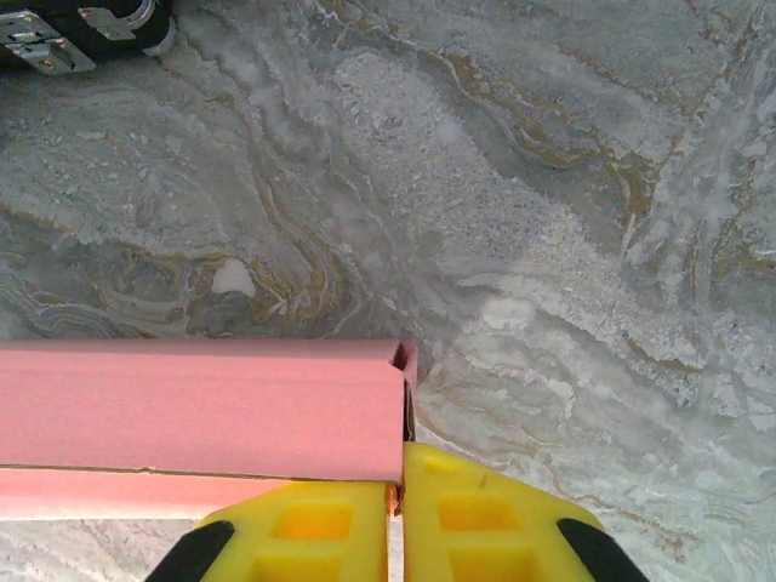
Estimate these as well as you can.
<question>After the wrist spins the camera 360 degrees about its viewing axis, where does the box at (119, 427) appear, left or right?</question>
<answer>left</answer>
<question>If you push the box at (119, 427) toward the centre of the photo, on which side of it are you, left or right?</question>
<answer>left</answer>
